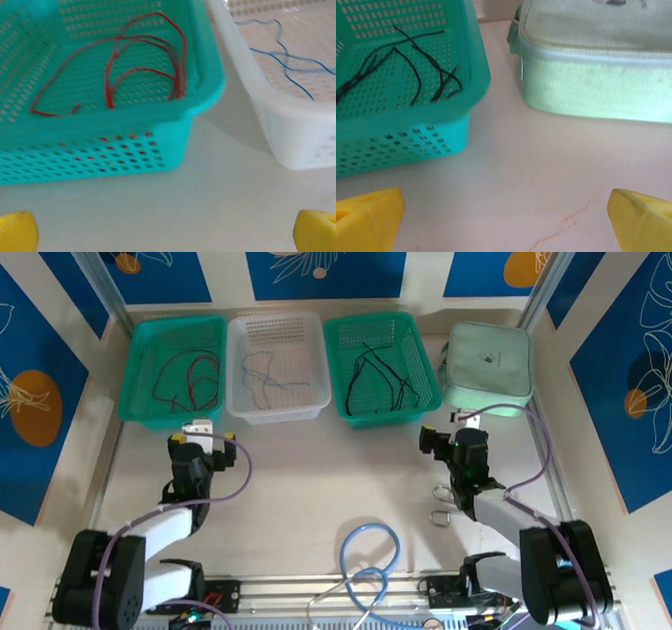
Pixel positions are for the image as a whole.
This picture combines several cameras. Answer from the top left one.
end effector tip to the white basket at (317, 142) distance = 12.4 centimeters
